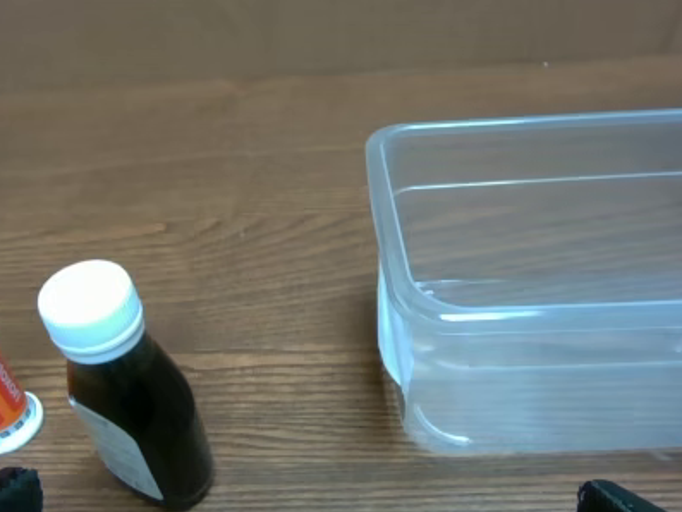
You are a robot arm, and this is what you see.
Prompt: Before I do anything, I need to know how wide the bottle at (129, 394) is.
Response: 3.8cm

